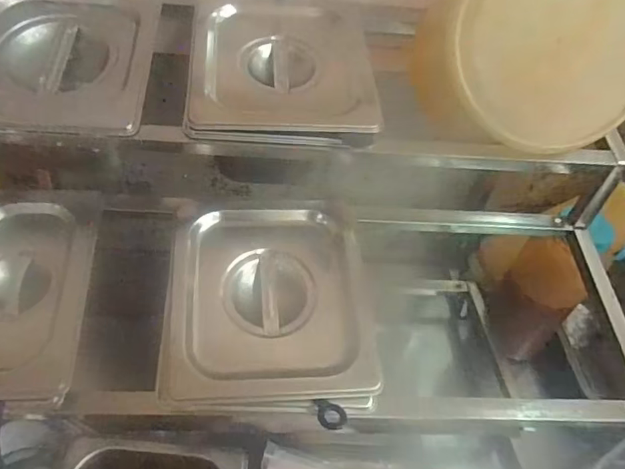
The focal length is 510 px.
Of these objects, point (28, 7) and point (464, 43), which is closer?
point (464, 43)

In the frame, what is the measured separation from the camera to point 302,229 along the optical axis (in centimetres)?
44.5

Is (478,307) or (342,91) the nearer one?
(342,91)

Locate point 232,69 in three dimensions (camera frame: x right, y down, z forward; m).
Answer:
(-0.070, -0.145, 0.433)

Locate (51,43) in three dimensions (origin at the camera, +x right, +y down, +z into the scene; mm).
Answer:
(-232, -169, 423)

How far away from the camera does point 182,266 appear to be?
41.1 centimetres

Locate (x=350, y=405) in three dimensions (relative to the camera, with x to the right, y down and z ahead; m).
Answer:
(0.026, 0.124, 0.387)

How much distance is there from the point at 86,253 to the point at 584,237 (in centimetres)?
45.2

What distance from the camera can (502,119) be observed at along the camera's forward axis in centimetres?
41.0

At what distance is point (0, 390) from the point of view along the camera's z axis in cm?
33.6

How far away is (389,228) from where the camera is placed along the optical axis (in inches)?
31.20

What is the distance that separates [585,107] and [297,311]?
0.923ft

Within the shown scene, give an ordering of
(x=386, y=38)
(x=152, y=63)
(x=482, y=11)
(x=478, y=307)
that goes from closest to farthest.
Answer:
1. (x=482, y=11)
2. (x=152, y=63)
3. (x=386, y=38)
4. (x=478, y=307)

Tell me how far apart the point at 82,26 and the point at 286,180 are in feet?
1.078

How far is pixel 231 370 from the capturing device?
1.253 ft

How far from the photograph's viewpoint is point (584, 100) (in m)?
0.415

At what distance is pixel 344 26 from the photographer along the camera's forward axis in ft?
1.571

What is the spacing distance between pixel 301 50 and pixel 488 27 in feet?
0.531

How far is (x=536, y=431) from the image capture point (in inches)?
23.47

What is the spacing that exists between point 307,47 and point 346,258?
0.199 m

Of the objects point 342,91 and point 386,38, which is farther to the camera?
point 386,38

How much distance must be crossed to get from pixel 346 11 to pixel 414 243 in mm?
396

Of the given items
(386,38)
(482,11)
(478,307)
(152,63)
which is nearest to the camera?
(482,11)
